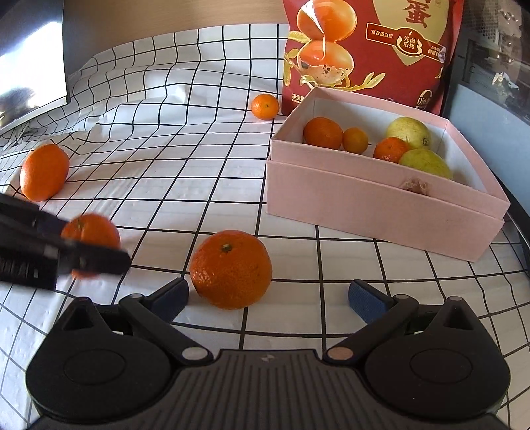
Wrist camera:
### If this photo were flipped horizontally, which side would the red snack bag at (371, 50) be on, right or left?
left

### If this photo were rotated 90 degrees counterclockwise, would the pink box at (381, 205) end up nearer the top or bottom?
top

### Would the checked cloth at (185, 165) be left of centre in a horizontally flipped copy of this image?
no

